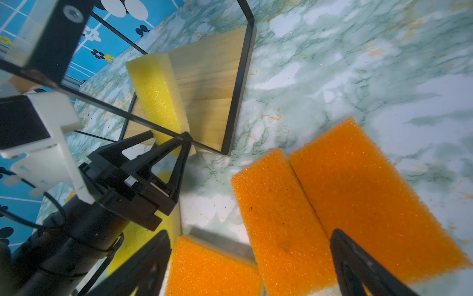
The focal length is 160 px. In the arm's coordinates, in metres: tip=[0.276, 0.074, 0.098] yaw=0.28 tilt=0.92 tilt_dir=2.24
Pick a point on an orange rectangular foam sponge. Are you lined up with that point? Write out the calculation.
Orange rectangular foam sponge: pixel (289, 243)
Spot straight below the gripper: (281, 227)
Error right in the image ≈ 0.006 m
Error up in the image ≈ -0.011 m
Image right, in the arm's axes = (cos(yaw), sin(yaw)) = (cos(0.28), sin(0.28)) = (0.961, 0.276)
Image up, in the arm's axes = (-sin(yaw), cos(yaw)) = (-0.276, 0.961)
Move = error right × image right + error up × image up = 0.006 × (0.961, 0.276) + (-0.011) × (-0.276, 0.961) = (0.009, -0.009) m
Goal = tip + move = (0.276, 0.074) + (0.009, -0.009) = (0.285, 0.065) m
Length of the move = √(0.009² + (-0.009)²) = 0.013 m
Lined up (within 0.02 m)? 0.013 < 0.02, so yes
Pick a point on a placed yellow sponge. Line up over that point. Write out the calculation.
Placed yellow sponge: pixel (150, 69)
Spot straight below the gripper: (281, 227)
Error right in the image ≈ -0.114 m
Error up in the image ≈ 0.150 m
Image right, in the arm's axes = (cos(yaw), sin(yaw)) = (cos(0.28), sin(0.28)) = (0.961, 0.276)
Image up, in the arm's axes = (-sin(yaw), cos(yaw)) = (-0.276, 0.961)
Move = error right × image right + error up × image up = -0.114 × (0.961, 0.276) + 0.150 × (-0.276, 0.961) = (-0.151, 0.113) m
Goal = tip + move = (0.276, 0.074) + (-0.151, 0.113) = (0.125, 0.187) m
Length of the move = √((-0.151)² + 0.113²) = 0.189 m
Lined up already (within 0.02 m)? 0.189 ≥ 0.02, so no
